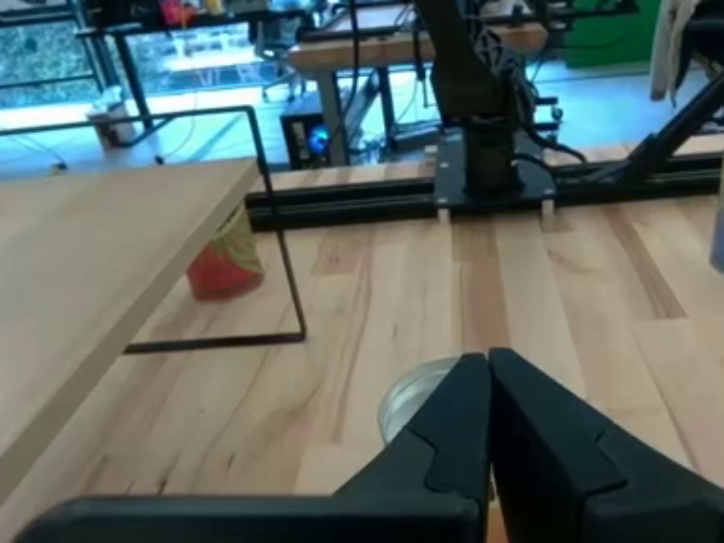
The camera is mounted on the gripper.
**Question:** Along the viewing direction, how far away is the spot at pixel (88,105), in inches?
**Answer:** 163.4

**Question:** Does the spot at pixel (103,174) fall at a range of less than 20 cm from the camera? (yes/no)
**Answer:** no

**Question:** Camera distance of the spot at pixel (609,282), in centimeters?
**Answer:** 47.7

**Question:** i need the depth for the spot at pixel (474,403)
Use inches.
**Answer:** 3.2

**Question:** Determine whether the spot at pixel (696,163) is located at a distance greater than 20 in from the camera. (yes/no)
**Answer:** yes

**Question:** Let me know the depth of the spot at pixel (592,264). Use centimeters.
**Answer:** 50.5

